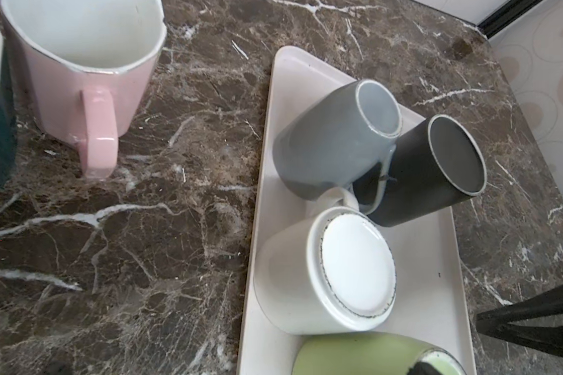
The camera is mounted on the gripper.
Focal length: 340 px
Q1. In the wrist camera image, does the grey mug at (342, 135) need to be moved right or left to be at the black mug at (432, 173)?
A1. Right.

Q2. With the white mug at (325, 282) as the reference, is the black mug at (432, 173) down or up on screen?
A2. Up.

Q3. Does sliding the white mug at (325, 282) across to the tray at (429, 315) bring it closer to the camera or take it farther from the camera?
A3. Farther.

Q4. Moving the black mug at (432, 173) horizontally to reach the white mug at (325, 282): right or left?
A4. Left.

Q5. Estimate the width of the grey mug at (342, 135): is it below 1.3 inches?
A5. Nope.

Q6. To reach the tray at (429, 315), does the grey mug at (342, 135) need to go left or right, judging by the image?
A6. Right.

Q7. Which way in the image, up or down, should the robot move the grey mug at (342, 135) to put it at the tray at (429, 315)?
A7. Down.

